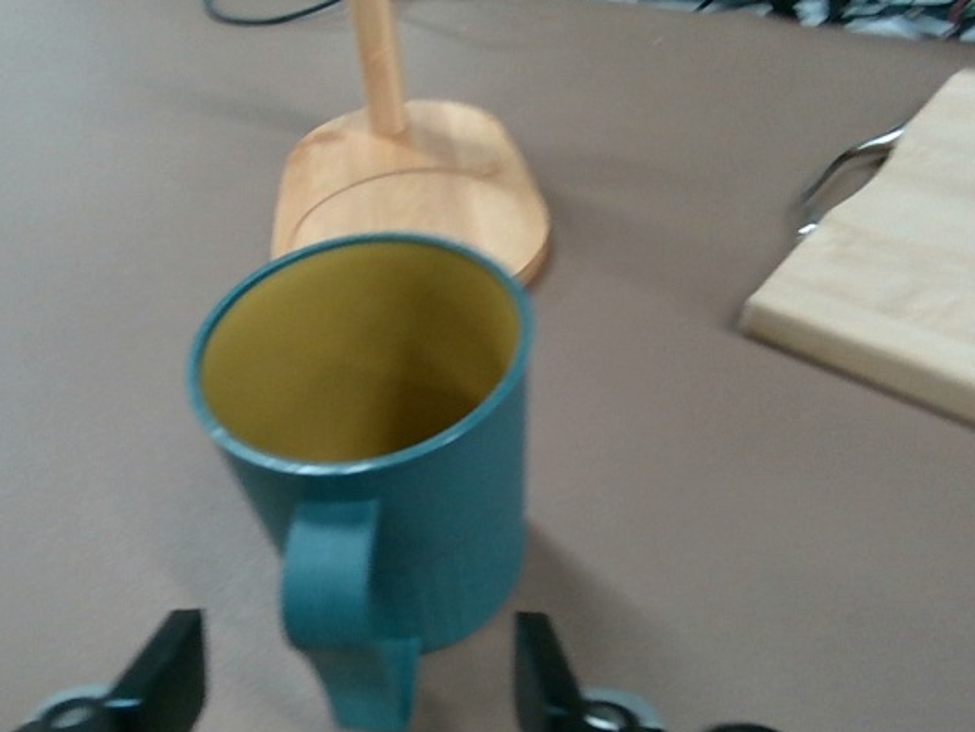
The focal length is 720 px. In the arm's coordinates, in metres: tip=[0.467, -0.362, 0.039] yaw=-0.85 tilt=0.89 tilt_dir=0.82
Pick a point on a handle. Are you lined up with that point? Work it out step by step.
Handle: pixel (352, 620)
Going straight down, the gripper lands at: (358, 667)
Error right in the picture ≈ 0.005 m
Error up in the picture ≈ -0.005 m (measured parallel to the ground, though from here the point appears above the landing spot)
Picture right, in the arm's axes = (cos(yaw), sin(yaw)) = (cos(-0.85), sin(-0.85)) = (0.660, -0.751)
Picture up, in the arm's axes = (-sin(yaw), cos(yaw)) = (0.751, 0.660)
Move = error right × picture right + error up × picture up = 0.005 × (0.660, -0.751) + (-0.005) × (0.751, 0.660) = (0.000, -0.007) m
New position = tip + move = (0.467, -0.362) + (0.000, -0.007) = (0.467, -0.369) m
Distance to move = √(0.000² + (-0.007)²) = 0.007 m
Lined up (within 0.02 m)? 0.007 < 0.02, so yes
